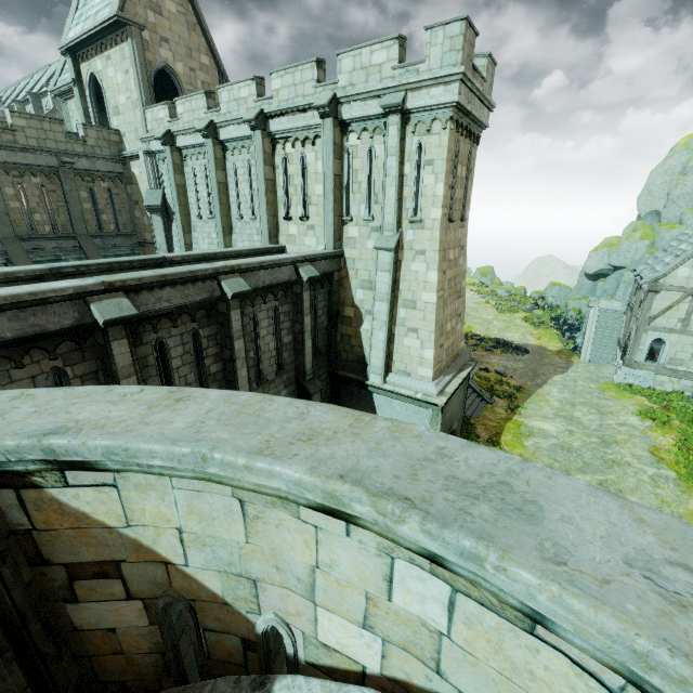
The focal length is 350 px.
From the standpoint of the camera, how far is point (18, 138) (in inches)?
663

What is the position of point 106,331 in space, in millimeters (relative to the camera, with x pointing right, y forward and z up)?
(-5110, 7383, 311)

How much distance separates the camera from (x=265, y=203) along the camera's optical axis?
50.1 ft

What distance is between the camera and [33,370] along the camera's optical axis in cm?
686

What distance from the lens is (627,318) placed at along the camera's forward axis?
97.2 feet

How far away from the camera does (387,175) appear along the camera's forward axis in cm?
1221

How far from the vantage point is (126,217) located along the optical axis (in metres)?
21.6

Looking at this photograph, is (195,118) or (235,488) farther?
(195,118)

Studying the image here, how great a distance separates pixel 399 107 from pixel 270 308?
7748 millimetres

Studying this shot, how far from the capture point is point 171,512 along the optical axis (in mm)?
2668

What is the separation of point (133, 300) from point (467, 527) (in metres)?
8.58

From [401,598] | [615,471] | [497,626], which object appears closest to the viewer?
[497,626]

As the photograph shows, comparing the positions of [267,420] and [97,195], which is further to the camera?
[97,195]

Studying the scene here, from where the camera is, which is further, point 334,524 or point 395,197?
point 395,197

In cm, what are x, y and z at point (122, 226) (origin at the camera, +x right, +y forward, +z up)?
(-1391, 2156, 745)

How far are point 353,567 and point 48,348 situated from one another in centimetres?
778

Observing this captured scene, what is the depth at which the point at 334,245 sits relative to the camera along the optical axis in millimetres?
14000

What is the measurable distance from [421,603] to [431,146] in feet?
41.4

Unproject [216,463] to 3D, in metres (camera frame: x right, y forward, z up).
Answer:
(-0.83, 2.21, -0.75)

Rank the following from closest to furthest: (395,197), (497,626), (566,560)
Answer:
(566,560) → (497,626) → (395,197)

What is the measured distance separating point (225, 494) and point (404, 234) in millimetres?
11944

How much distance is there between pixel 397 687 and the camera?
2.47 m

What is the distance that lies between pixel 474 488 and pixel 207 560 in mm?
2244
